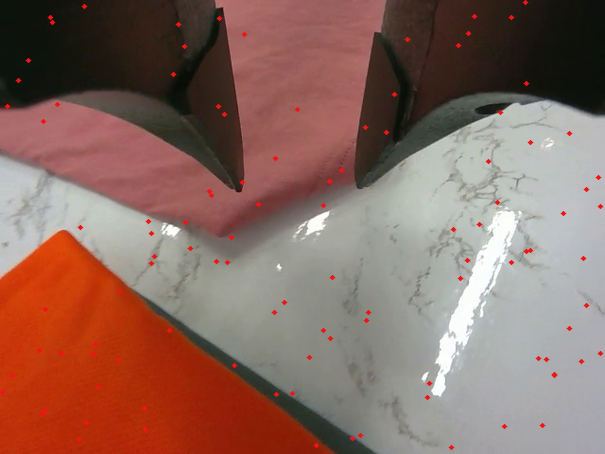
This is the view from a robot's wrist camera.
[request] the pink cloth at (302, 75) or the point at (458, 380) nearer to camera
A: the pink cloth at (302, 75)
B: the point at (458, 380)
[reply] B
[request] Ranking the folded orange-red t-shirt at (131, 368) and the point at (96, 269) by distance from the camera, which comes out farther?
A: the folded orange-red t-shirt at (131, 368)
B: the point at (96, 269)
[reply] B
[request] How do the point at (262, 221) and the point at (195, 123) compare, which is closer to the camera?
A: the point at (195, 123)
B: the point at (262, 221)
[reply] A
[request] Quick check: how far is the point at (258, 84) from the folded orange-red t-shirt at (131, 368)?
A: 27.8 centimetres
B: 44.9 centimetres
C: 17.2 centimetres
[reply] C
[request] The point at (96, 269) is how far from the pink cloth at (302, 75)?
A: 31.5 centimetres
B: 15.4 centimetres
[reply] B
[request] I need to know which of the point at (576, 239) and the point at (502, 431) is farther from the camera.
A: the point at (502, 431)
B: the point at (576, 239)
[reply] B
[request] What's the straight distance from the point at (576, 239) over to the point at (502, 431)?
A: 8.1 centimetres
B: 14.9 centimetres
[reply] A
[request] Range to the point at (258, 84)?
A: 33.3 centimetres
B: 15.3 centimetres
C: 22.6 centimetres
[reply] C
